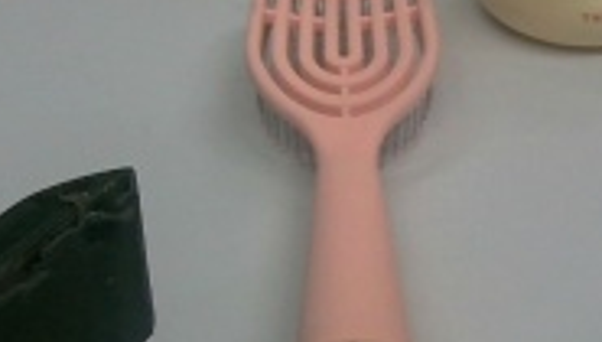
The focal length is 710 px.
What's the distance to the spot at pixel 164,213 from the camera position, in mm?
approximately 261 millimeters
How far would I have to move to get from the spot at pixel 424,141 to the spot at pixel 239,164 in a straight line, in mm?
approximately 71 millimeters
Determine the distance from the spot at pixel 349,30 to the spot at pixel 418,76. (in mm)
approximately 40 millimeters
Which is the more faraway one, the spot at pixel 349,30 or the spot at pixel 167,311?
the spot at pixel 349,30
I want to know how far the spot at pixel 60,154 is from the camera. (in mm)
approximately 292 millimeters
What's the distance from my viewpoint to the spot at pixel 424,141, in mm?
approximately 273 millimeters
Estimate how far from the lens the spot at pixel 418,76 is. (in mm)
approximately 254 millimeters
